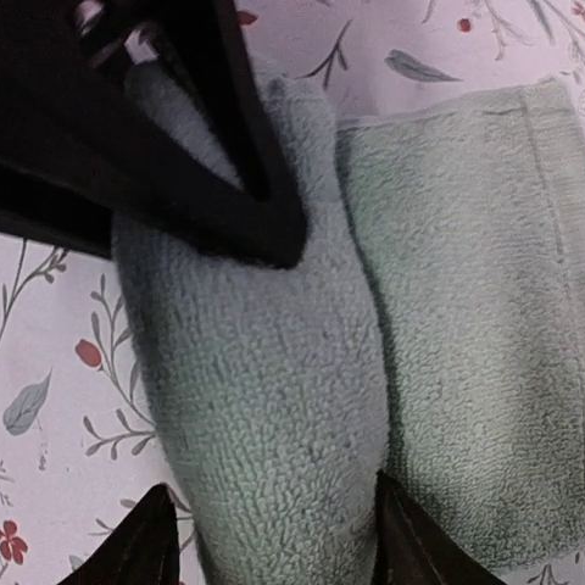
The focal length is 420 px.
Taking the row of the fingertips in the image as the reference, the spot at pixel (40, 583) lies below it.
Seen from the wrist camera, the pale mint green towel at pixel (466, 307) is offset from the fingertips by 2 inches to the right.
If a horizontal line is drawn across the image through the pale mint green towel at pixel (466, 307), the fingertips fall below it.
